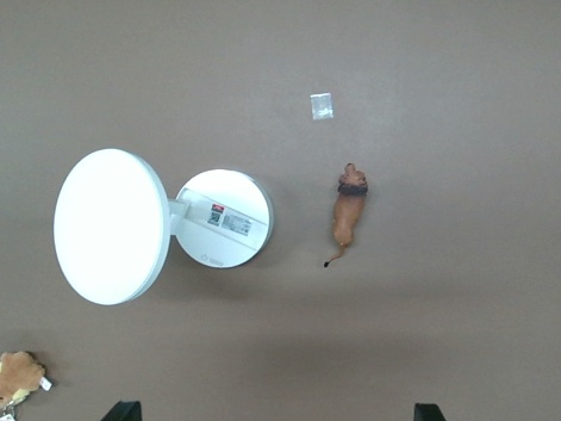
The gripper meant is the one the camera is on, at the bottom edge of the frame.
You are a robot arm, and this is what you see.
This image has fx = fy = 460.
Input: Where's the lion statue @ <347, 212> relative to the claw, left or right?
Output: right
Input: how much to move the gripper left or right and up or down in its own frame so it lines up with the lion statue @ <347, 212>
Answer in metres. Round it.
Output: right: 0.05 m, up: 0.06 m
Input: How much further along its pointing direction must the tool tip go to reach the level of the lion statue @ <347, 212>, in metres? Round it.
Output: about 0.36 m
